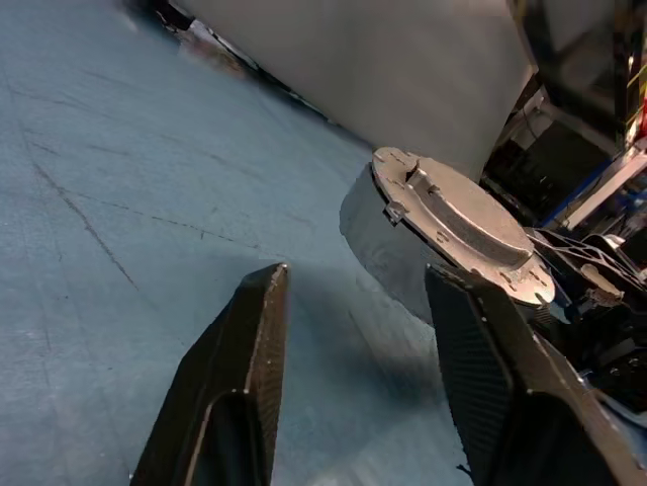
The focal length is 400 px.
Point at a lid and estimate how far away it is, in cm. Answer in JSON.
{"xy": [460, 217], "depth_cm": 15.9}
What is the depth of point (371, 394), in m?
0.17
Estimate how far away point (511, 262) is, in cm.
16.9
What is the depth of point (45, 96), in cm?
19.0
